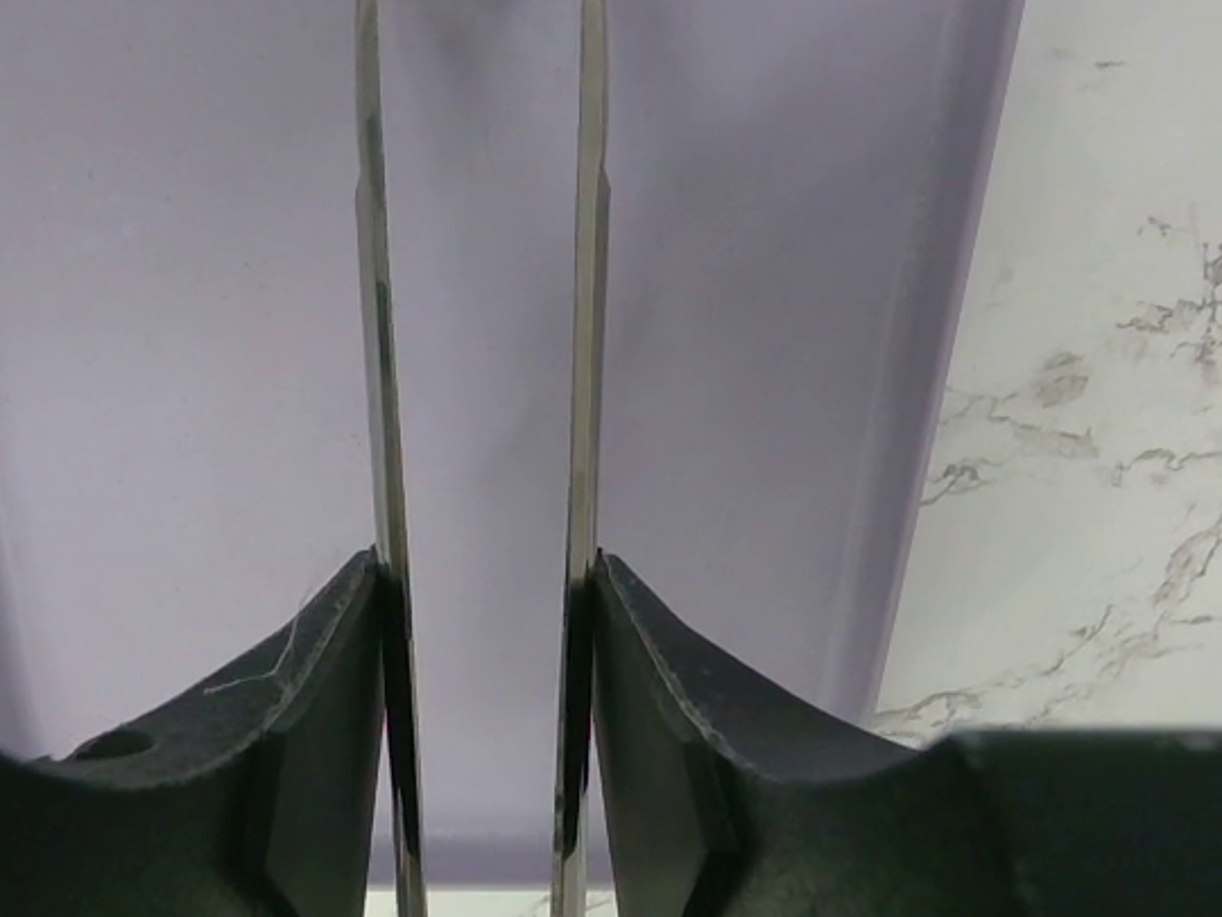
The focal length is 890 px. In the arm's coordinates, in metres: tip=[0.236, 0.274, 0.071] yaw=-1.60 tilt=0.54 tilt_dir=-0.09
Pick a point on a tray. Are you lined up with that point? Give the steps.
Tray: pixel (98, 98)
Spot straight below the gripper: (479, 460)
Error right in the image ≈ -0.075 m
Error up in the image ≈ 0.078 m
Image right, in the arm's axes = (cos(yaw), sin(yaw)) = (cos(-1.60), sin(-1.60)) = (-0.029, -1.000)
Image up, in the arm's axes = (-sin(yaw), cos(yaw)) = (1.000, -0.029)
Move = error right × image right + error up × image up = -0.075 × (-0.029, -1.000) + 0.078 × (1.000, -0.029) = (0.080, 0.073) m
Goal = tip + move = (0.236, 0.274) + (0.080, 0.073) = (0.316, 0.347) m
Length of the move = √(0.080² + 0.073²) = 0.108 m
Lined up (within 0.02 m)? 0.108 ≥ 0.02, so no
